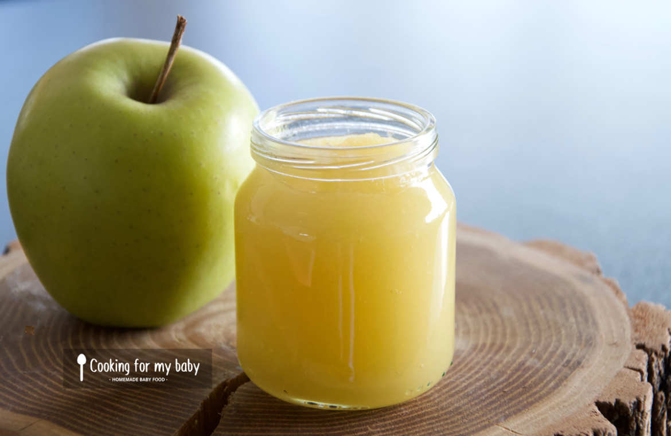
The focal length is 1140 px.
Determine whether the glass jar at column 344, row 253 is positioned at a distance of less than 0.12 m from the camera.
no
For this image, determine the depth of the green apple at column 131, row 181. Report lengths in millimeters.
about 322 mm
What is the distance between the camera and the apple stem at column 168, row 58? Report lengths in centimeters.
about 33.6 cm
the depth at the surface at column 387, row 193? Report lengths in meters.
about 0.297 m
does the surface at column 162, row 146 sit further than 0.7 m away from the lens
no
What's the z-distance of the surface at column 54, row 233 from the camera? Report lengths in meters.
about 0.331 m
